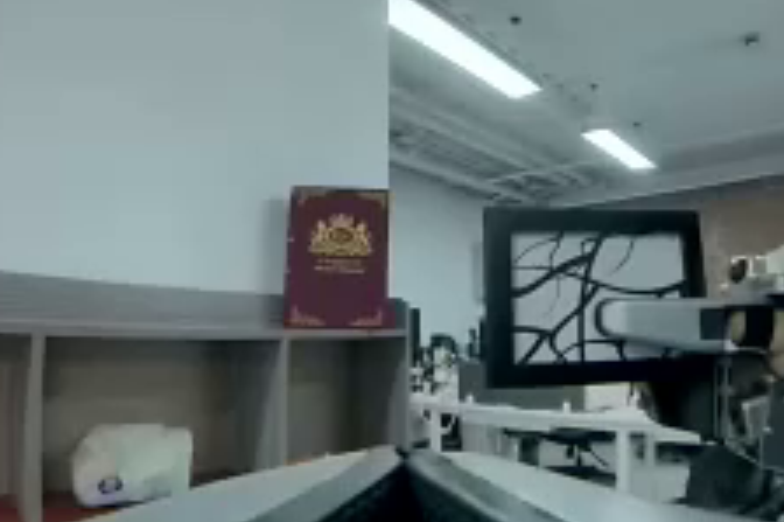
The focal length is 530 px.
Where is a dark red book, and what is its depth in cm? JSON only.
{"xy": [337, 229], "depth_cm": 83.4}
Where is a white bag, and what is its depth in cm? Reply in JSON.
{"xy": [127, 464], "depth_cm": 52.4}
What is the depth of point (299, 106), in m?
0.949
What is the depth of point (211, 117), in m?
0.803
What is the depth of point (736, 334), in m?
0.287
